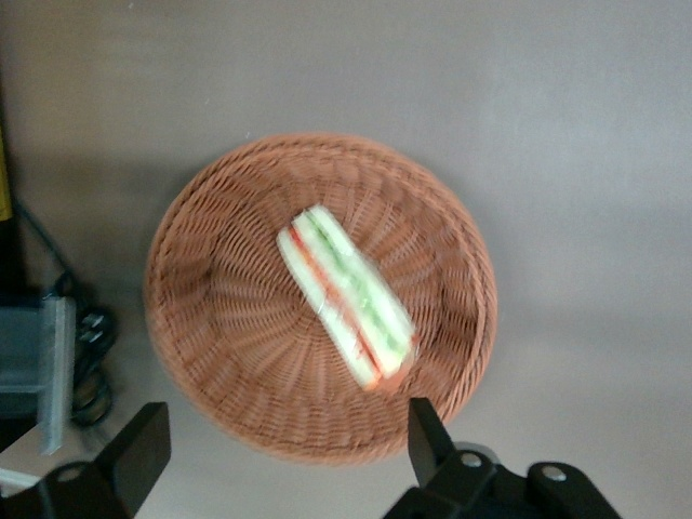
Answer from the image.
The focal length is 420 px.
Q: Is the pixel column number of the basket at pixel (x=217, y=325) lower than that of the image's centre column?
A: yes
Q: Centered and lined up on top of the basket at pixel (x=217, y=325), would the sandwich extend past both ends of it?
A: no
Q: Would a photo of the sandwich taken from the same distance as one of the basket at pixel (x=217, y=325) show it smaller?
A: yes
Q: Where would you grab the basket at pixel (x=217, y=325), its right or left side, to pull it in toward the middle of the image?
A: right
